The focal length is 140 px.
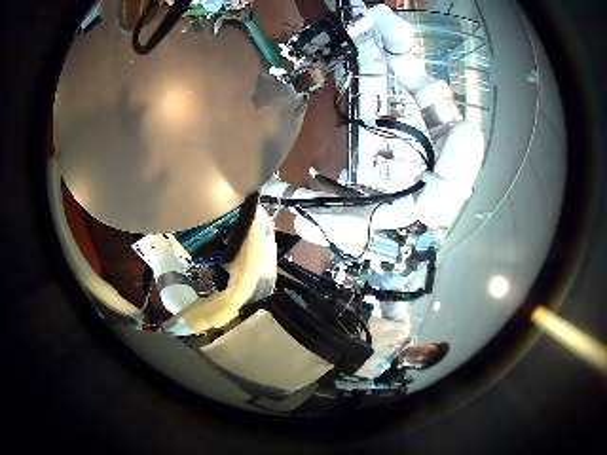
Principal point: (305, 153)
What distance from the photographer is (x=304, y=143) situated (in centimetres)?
193.3

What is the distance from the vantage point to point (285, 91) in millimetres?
472

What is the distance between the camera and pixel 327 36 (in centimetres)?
27.0

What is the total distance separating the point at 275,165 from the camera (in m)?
0.49

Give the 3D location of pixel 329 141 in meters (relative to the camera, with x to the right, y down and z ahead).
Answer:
(0.412, -0.233, 2.524)

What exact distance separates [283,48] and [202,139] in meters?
0.32

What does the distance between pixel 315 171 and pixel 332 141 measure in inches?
30.05

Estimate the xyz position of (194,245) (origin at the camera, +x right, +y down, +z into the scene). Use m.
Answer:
(-0.353, 0.289, 0.327)

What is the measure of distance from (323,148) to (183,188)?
220.7cm

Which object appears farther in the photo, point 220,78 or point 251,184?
point 251,184

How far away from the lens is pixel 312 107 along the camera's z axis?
196.1 centimetres

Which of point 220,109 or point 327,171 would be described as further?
point 327,171

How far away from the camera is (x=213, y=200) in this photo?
32.2cm

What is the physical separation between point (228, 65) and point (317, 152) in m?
2.00

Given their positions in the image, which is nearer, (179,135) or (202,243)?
(179,135)

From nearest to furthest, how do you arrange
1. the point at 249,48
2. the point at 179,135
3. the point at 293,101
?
the point at 179,135
the point at 249,48
the point at 293,101

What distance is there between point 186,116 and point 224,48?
7.72 inches

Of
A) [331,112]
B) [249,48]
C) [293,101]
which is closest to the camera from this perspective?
[249,48]

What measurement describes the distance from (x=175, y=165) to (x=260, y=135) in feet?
0.81

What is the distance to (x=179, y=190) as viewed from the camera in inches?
9.82

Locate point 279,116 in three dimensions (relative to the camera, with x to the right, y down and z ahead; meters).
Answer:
(-0.088, -0.127, 0.471)

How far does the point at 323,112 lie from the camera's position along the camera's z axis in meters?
2.23

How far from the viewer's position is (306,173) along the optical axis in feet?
6.81
